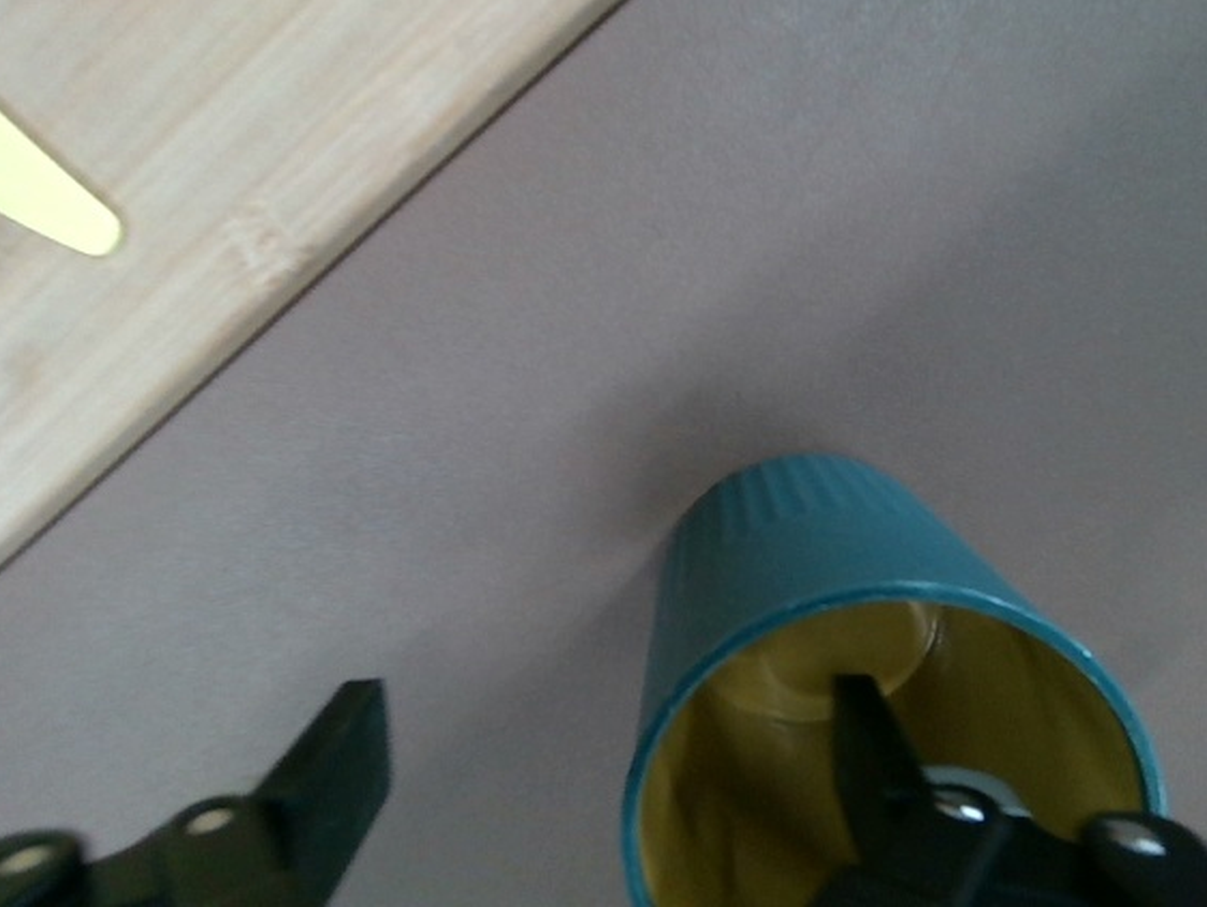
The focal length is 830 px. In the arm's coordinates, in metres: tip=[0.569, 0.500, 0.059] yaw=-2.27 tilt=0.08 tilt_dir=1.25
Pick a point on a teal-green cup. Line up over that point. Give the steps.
Teal-green cup: at (819, 574)
Where the gripper would land: (637, 590)
Offset right in the image ≈ 0.038 m
Offset up in the image ≈ 0.034 m
Image right, in the arm's axes = (cos(yaw), sin(yaw)) = (cos(-2.27), sin(-2.27)) = (-0.644, -0.765)
Image up, in the arm's axes = (-sin(yaw), cos(yaw)) = (0.765, -0.644)
Move = offset right · image right + offset up · image up = 0.038 · (-0.644, -0.765) + 0.034 · (0.765, -0.644) = (0.002, -0.051) m
Goal = tip + move = (0.569, 0.500) + (0.002, -0.051) = (0.571, 0.449) m
Length of the move = √(0.002² + (-0.051)²) = 0.051 m
Already lined up (within 0.02 m)? 0.051 ≥ 0.02, so no
